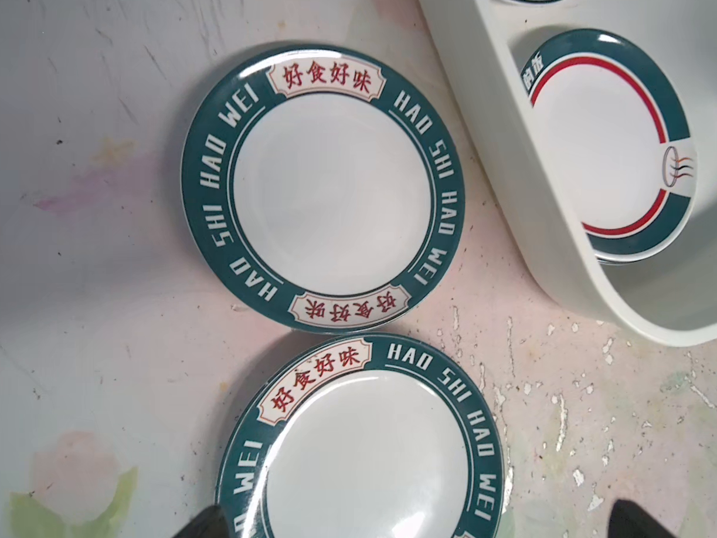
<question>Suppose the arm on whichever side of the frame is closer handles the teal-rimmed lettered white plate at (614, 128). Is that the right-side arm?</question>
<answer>yes</answer>
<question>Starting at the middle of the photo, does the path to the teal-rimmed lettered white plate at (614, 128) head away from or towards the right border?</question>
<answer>towards</answer>
